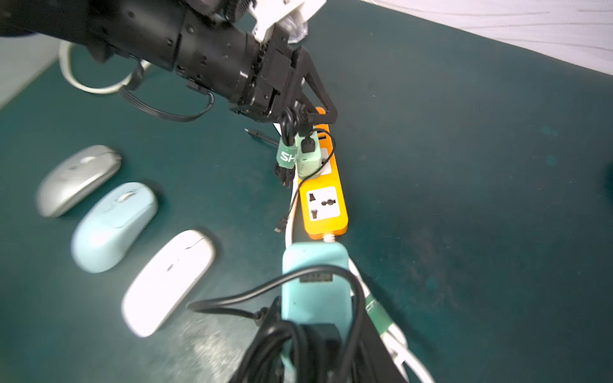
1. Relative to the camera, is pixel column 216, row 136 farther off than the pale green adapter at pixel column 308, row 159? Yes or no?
yes
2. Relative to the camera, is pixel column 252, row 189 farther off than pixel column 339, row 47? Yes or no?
no
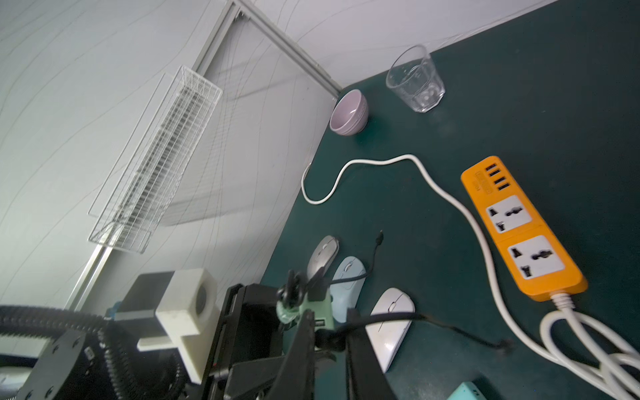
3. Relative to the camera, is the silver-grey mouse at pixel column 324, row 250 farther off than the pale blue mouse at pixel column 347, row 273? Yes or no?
yes
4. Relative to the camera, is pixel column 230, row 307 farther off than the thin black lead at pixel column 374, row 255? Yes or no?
no
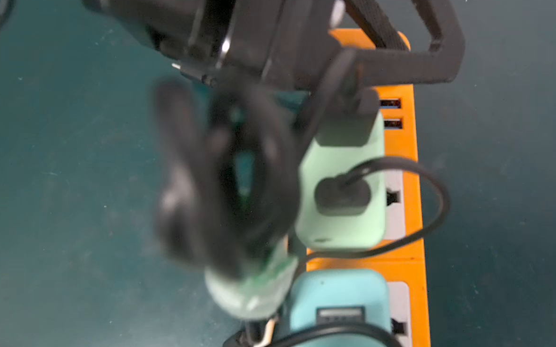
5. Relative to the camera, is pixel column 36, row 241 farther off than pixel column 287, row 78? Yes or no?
yes
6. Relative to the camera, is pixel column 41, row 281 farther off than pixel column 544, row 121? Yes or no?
yes
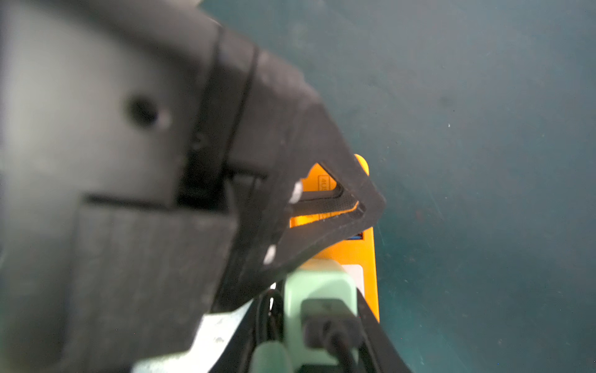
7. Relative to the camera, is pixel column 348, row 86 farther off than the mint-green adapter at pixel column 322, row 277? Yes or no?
yes
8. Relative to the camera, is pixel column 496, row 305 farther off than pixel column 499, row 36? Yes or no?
no
